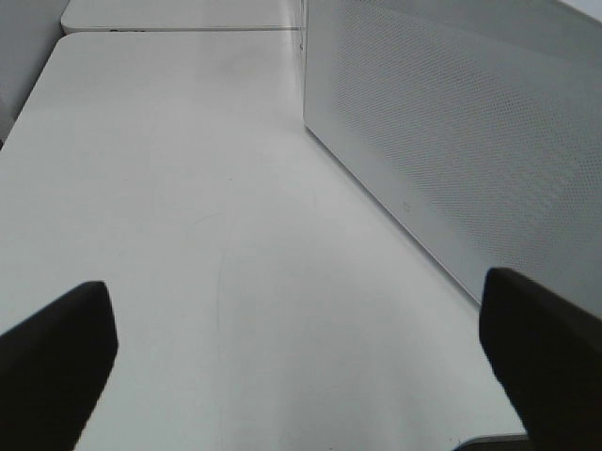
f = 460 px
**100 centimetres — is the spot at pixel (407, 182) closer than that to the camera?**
Yes.

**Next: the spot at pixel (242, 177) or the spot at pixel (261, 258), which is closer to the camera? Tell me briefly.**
the spot at pixel (261, 258)

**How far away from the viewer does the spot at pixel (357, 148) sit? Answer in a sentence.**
That's 47.8 centimetres.

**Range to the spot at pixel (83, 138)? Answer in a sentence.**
That's 55.3 centimetres.

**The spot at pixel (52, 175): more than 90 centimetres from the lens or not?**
No.

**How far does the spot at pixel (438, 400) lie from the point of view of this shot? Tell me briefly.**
Around 35.5 centimetres.

